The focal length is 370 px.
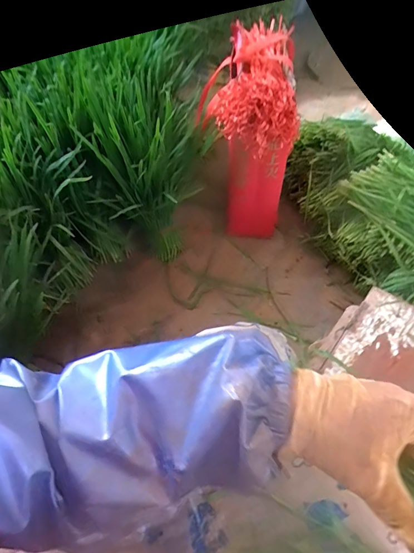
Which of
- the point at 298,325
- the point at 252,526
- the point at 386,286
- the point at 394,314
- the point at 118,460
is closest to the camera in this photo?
the point at 118,460

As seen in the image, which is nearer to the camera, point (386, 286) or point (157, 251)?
point (386, 286)

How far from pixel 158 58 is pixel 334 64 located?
848 millimetres

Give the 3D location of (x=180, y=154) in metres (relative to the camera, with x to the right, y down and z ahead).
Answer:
(-0.055, -0.252, 0.762)

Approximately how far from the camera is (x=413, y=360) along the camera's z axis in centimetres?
59.0

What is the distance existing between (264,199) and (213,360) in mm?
718

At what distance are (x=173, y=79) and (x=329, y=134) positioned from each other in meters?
0.412

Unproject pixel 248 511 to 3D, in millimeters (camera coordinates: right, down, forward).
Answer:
(45, 253, 397)

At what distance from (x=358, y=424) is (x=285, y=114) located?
58.1 cm

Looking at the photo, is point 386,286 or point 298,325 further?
point 298,325

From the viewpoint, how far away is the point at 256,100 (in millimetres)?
636

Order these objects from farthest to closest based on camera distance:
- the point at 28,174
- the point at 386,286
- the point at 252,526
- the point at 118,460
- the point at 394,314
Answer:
1. the point at 386,286
2. the point at 28,174
3. the point at 394,314
4. the point at 252,526
5. the point at 118,460

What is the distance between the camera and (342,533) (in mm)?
392

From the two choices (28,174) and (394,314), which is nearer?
(394,314)

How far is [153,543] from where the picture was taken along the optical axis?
0.341 metres

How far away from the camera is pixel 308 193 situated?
0.957m

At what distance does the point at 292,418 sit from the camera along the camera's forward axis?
21.5cm

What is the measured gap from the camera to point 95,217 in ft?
2.649

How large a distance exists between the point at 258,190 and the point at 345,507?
652 millimetres

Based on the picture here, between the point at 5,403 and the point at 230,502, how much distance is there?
0.929ft

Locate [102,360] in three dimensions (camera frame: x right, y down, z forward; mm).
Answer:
(-75, 60, 261)

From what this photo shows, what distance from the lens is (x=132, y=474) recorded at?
0.234 m

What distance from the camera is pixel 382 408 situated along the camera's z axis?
0.726 feet
